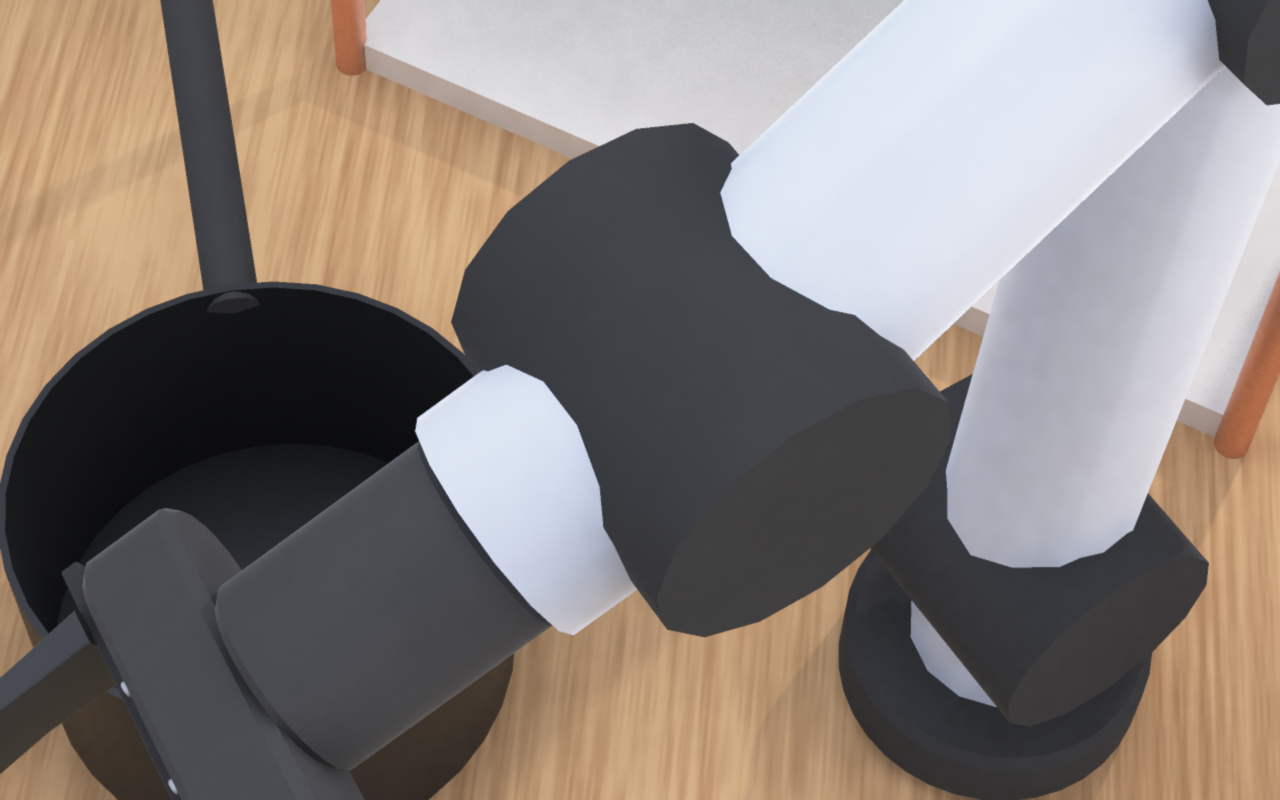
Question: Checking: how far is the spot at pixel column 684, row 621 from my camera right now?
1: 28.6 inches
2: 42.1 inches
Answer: 1

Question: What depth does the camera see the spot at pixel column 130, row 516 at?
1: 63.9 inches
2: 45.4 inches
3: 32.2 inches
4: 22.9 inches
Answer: 2

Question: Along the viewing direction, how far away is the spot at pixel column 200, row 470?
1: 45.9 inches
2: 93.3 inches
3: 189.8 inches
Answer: 1

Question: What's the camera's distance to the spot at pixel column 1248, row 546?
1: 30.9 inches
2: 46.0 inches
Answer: 2

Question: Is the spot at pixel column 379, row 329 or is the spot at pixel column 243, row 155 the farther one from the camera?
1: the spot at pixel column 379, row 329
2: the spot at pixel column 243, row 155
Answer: 2

